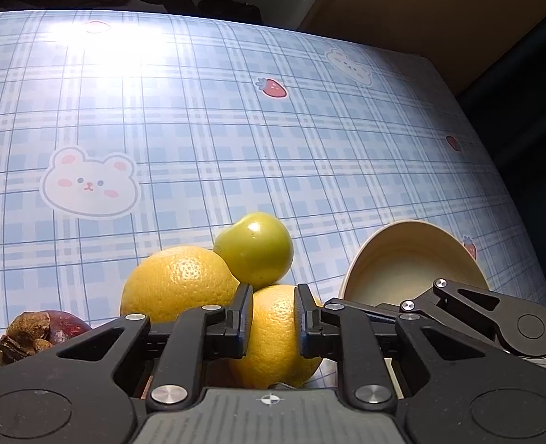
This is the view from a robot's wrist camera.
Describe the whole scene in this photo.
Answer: A black gripper reaches over a table covered with a light checked cloth decorated with little cartoon prints. Several yellow and greenish fruits sit near the gripper, with a dark reddish item at the left and a pale round bowl at the right. Bright light reflects off the cloth near the top.
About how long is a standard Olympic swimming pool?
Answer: A standard Olympic swimming pool is 50 metres long.
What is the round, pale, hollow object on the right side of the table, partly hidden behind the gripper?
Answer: It looks like a bowl.
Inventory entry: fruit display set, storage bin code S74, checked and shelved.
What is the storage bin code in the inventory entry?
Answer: S74
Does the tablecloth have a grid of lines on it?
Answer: Yes, the tablecloth has a grid of thin lines.
Distance from pixel (386, 92) to pixel (188, 342)? I need it in centimetres.
Answer: roughly 39.4 cm
I need the actual distance from the green fruit @ (254, 251) to pixel (438, 402), not the on-screen one. I need it in centimetres.
Answer: roughly 14.1 cm
